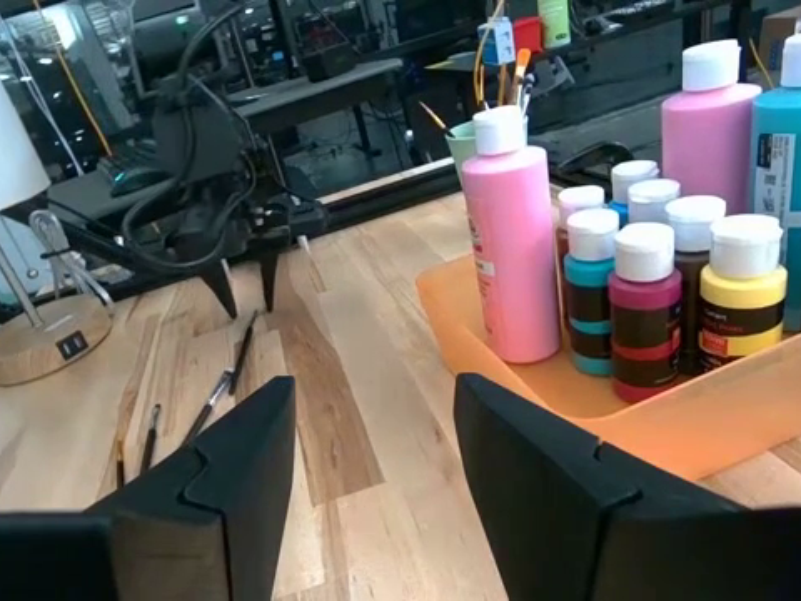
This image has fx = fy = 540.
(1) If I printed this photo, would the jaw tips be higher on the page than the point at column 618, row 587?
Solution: yes
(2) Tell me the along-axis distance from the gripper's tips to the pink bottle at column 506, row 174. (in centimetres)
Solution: approximately 21.5 centimetres
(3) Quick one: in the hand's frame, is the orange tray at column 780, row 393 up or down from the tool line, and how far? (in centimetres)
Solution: 6.6 centimetres down
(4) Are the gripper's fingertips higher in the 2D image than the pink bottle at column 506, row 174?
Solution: no
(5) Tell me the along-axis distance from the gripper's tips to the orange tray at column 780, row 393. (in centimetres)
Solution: approximately 11.2 centimetres
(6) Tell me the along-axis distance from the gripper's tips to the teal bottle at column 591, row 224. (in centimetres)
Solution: approximately 20.0 centimetres
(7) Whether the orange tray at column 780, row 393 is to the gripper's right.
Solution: yes
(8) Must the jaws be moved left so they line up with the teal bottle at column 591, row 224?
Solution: no
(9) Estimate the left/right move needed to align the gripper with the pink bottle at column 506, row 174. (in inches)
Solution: 3.4 inches right
